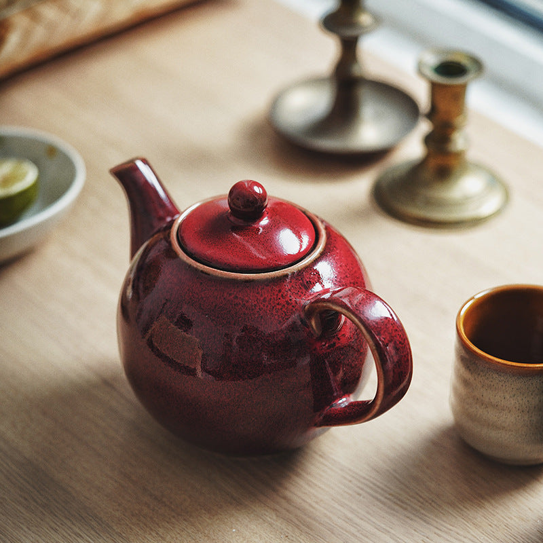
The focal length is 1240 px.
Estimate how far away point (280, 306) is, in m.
0.782
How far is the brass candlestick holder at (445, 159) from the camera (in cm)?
102.9
